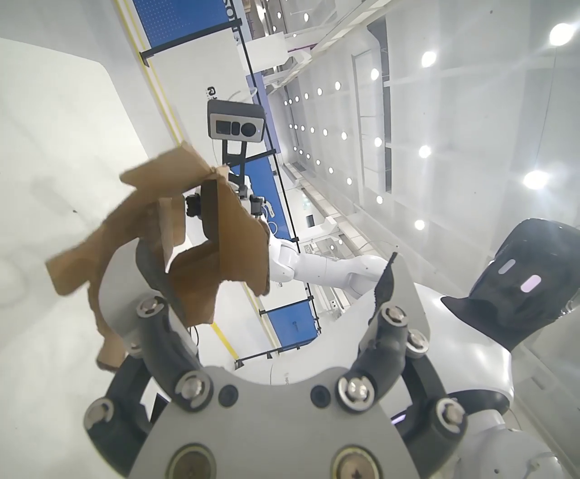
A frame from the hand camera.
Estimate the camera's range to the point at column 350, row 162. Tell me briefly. The range from the camera to the point at column 350, row 162 is 638.6 cm.
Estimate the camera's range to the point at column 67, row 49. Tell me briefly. The range from the camera to the point at column 67, row 49 is 113.3 cm.
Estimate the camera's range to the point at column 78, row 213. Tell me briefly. The range from the camera to the point at column 78, row 213 is 33.5 cm.
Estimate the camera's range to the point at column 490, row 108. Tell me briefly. The range from the camera to the point at column 490, row 108 is 291.2 cm.
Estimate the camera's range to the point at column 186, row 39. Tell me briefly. The range from the camera to the point at column 186, row 39 is 217.9 cm.
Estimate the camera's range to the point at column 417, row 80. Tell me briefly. The range from the camera to the point at column 417, row 80 is 371.4 cm.
